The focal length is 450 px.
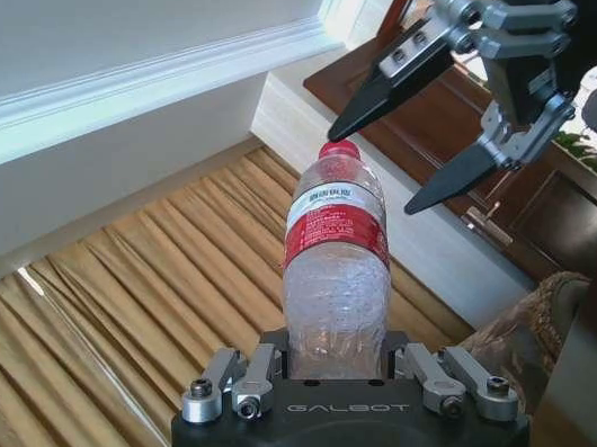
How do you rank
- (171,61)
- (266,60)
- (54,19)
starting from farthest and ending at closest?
(266,60)
(171,61)
(54,19)

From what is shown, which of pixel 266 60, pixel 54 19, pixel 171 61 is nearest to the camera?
pixel 54 19

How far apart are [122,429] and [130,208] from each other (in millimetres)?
1183

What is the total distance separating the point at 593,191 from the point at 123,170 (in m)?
2.295

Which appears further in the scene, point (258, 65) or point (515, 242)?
point (258, 65)

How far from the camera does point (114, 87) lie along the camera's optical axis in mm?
1913

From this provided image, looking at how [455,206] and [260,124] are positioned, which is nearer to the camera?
[455,206]

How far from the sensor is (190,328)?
226.1 centimetres

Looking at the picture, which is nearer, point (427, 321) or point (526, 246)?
point (526, 246)

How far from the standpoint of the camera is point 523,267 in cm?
191.5

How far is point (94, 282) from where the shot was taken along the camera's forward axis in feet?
7.365

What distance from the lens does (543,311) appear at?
1064 millimetres

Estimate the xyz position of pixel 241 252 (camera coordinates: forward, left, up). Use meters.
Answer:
(2.636, 0.335, -0.174)

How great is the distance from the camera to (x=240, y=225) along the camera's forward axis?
9.033 ft

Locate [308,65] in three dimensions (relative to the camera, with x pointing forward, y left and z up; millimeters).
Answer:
(2554, -56, 897)

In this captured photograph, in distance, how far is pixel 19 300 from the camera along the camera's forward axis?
6.721 ft

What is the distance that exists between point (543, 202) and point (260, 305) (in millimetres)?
1534

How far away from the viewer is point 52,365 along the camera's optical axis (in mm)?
1920

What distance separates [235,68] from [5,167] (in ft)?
3.865

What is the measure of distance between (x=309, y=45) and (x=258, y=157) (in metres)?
0.848

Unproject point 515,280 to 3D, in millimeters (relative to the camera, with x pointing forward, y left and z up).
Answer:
(1981, -989, -262)

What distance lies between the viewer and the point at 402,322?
102.81 inches

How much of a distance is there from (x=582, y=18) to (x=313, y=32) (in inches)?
111.69
